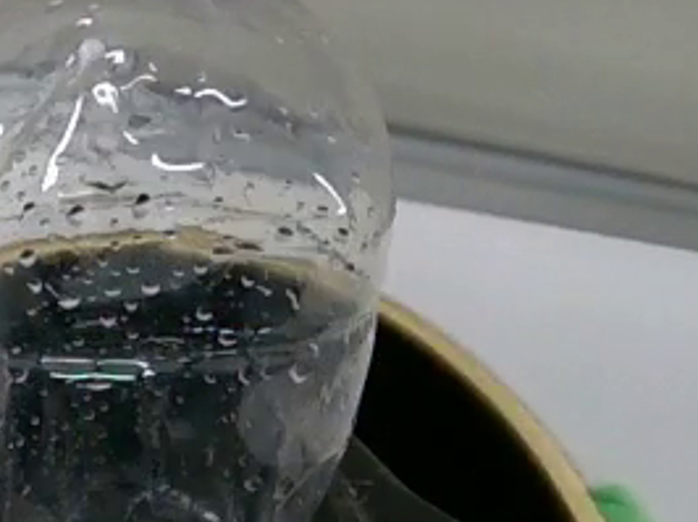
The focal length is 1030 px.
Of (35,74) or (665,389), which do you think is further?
(665,389)

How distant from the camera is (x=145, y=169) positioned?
10.4cm

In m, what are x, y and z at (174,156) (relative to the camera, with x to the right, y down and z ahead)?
(-0.018, -0.011, 0.105)

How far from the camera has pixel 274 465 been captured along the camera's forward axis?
0.110 meters

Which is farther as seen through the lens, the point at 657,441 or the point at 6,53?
the point at 657,441

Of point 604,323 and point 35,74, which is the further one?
point 604,323

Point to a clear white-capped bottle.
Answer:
(132, 331)

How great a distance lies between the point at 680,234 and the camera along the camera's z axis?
646 millimetres

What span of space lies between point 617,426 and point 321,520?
486 mm

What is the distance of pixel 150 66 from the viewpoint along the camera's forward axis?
0.106 m

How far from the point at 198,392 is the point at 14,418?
1.9cm

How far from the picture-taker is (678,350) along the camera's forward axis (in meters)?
0.602

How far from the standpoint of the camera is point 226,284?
105 millimetres

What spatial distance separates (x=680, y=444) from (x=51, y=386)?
51.9cm

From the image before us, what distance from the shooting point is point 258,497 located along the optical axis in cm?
11.0

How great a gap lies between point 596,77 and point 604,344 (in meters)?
0.145

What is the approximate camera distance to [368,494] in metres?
0.105

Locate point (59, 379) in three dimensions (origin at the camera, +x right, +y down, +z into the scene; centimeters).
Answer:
(-3.0, 1.2, 10.2)
